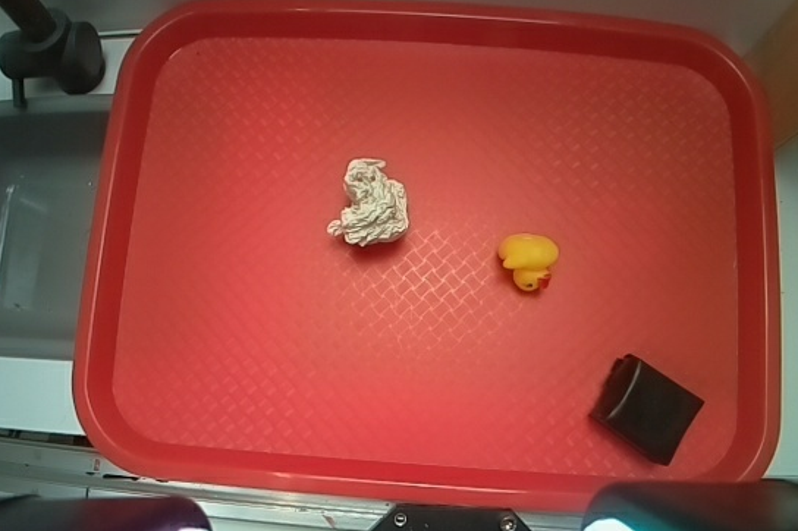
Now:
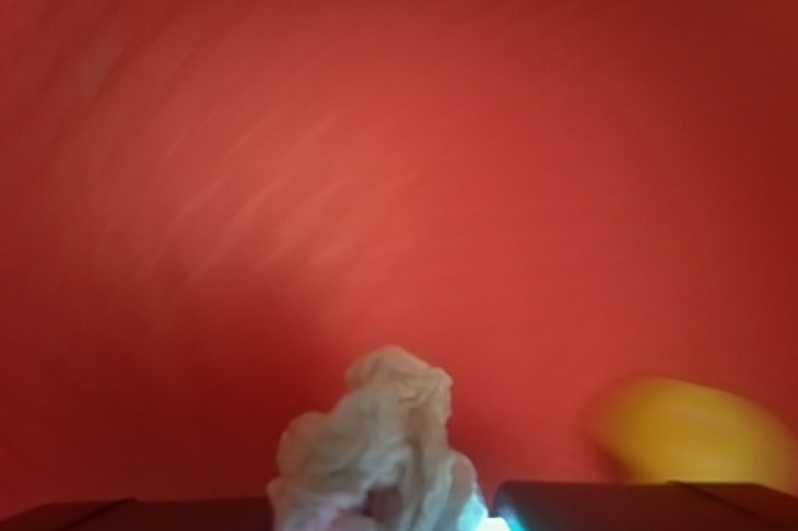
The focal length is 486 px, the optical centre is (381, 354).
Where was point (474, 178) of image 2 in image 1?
[444, 163]
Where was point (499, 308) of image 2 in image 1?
[448, 207]
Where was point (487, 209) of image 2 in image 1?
[447, 173]
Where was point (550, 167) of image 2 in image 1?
[473, 161]
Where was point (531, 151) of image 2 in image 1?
[467, 155]
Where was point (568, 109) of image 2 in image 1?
[483, 142]
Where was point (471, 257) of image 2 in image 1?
[439, 188]
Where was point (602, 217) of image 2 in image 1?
[492, 179]
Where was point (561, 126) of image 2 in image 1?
[479, 148]
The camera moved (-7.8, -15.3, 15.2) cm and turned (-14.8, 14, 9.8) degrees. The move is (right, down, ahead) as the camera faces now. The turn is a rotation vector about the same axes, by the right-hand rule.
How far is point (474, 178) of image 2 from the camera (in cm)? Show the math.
In image 1: (444, 163)
Lens distortion: small
Without the rotation = (444, 163) rotated by (14.8, -14, -9.8) degrees = (274, -3)
Shift in x = 274 - 474 = -200 px
Pixels from centre = 274 - 381 = -107 px
Depth = (focal length * move right - pixels from centre * move ahead) / shift = (486 * (-7.8) - (-107) * 15.2) / (-200) = (-3790.8 - (-1626.4)) / (-200) = -2164.4 / (-200) = 10.8 cm
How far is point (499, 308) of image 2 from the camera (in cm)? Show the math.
In image 1: (448, 207)
Lens distortion: small
Without the rotation = (448, 207) rotated by (14.8, -14, -9.8) degrees = (288, 54)
Shift in y = 54 - 308 = -254 px
Pixels from centre = 54 - 354 = -300 px
Depth = (focal length * move down - pixels from centre * move ahead) / shift = (486 * (-15.3) - (-300) * 15.2) / (-254) = (-7435.8 - (-4560)) / (-254) = -2875.8 / (-254) = 11.3 cm
